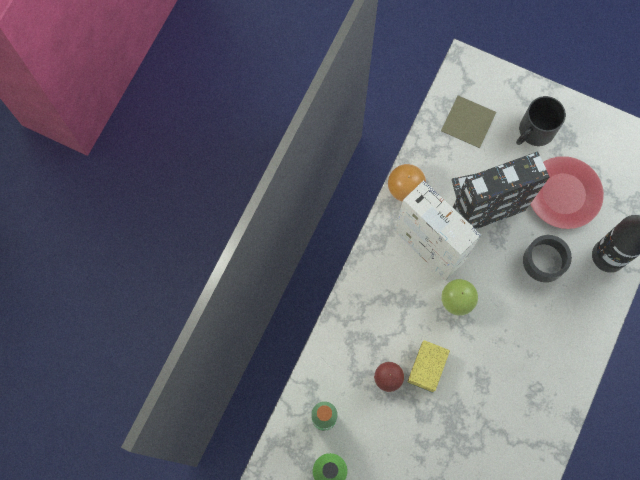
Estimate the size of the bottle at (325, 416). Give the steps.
Physical size ≈ 5.1 cm
Edges: (311, 413), (336, 419)
Apparent size = √((336 - 311)² + (419 - 413)²) = 26 px
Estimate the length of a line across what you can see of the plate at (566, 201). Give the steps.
Physical size ≈ 16.1 cm
Edges: (559, 227), (579, 160)
Apparent size = √((579 - 559)² + (227 - 160)²) = 70 px
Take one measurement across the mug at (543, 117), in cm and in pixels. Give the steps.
Physical size ≈ 11.3 cm
Edges: (530, 144), (554, 98)
Apparent size = √((554 - 530)² + (144 - 98)²) = 52 px
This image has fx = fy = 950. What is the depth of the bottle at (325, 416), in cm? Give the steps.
Depth = focal length × physical size / apparent size = 950 × 5.1 / 26 = 186.3 cm
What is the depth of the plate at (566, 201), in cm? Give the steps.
Depth = focal length × physical size / apparent size = 950 × 16.1 / 70 = 218.5 cm
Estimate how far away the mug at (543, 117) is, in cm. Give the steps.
Depth = focal length × physical size / apparent size = 950 × 11.3 / 52 = 206.4 cm
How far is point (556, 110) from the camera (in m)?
2.099
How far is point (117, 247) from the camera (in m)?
2.972
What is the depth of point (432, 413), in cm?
198.0
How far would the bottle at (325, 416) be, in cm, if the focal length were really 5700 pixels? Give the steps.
Depth = focal length × physical size / apparent size = 5700 × 5.1 / 26 = 1118.1 cm
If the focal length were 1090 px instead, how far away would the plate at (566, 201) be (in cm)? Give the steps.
Depth = focal length × physical size / apparent size = 1090 × 16.1 / 70 = 250.7 cm
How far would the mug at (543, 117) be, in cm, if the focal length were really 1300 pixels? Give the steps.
Depth = focal length × physical size / apparent size = 1300 × 11.3 / 52 = 282.5 cm
